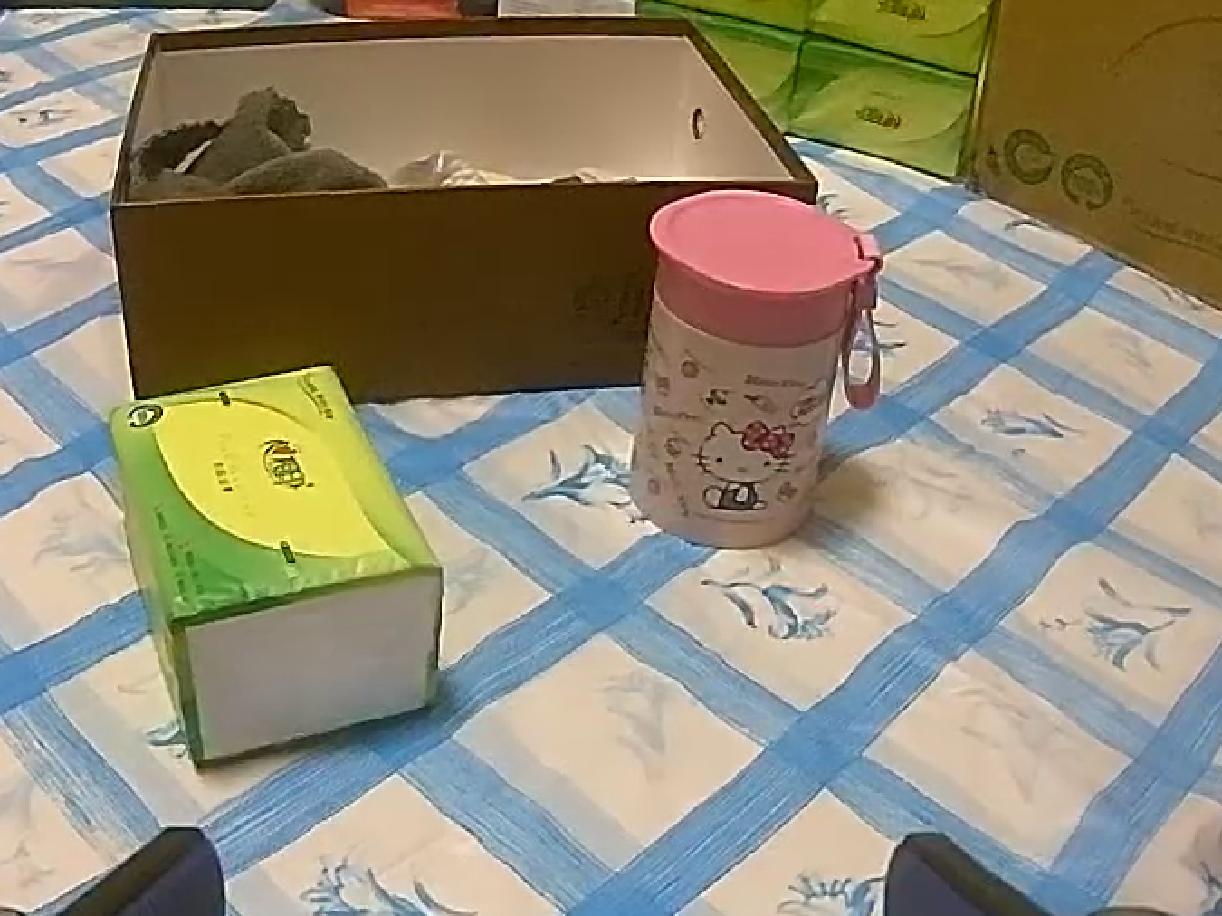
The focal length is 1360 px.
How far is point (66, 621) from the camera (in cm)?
54.6
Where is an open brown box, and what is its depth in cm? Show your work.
Location: (440, 274)
Edge pixels: (109, 216), (813, 206)
Apparent span = √((813 - 109)² + (216 - 206)²) = 704 px
True span ≈ 31.9 cm
Depth = focal length · true span / apparent span = 1360 · 31.9 / 704 = 61.6 cm
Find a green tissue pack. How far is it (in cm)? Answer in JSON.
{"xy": [279, 556], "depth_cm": 46.6}
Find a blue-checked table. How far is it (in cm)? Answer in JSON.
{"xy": [777, 752], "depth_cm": 51.7}
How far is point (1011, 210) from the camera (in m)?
0.900
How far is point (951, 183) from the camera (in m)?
0.928
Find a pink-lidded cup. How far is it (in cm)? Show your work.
Location: (750, 388)
Edge pixels: (745, 549), (770, 193)
Apparent span = √((770 - 745)² + (549 - 193)²) = 357 px
True span ≈ 15.9 cm
Depth = focal length · true span / apparent span = 1360 · 15.9 / 357 = 60.6 cm
